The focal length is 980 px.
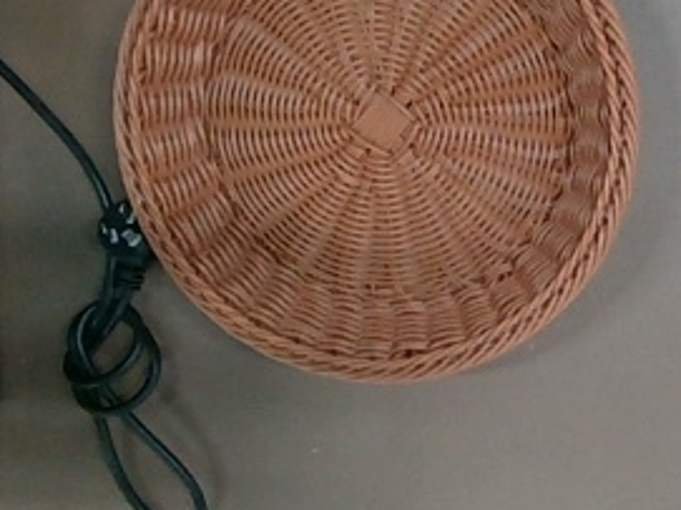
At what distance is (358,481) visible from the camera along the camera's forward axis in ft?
2.141

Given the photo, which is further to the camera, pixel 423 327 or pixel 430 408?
pixel 430 408

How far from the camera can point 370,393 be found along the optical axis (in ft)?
2.090

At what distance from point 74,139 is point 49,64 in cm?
4.7

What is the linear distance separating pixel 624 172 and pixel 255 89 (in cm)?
22.5

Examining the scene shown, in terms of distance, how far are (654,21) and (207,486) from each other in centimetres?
41.6

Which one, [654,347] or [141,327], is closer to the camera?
[654,347]

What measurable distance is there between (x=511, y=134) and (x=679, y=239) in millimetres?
123

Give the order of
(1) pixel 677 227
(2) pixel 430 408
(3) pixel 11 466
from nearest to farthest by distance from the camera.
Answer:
(1) pixel 677 227, (2) pixel 430 408, (3) pixel 11 466

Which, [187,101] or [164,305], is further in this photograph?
[164,305]

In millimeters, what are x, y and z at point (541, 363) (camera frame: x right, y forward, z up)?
(127, 606, -68)

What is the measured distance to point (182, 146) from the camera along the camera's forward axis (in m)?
0.599

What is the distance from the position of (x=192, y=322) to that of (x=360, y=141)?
6.54 inches

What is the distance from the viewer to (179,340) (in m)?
0.659

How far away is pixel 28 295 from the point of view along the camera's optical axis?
675 mm

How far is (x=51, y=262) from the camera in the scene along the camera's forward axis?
26.23 inches

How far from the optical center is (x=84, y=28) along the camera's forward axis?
0.628m

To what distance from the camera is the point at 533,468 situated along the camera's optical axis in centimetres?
62.3

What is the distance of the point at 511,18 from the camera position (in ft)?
1.809

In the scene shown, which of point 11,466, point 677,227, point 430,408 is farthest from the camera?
point 11,466

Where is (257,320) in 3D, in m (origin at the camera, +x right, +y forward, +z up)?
(-0.046, 0.590, -0.038)

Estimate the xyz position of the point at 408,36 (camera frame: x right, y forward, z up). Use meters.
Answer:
(0.040, 0.566, 0.126)

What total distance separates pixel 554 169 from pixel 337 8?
156mm
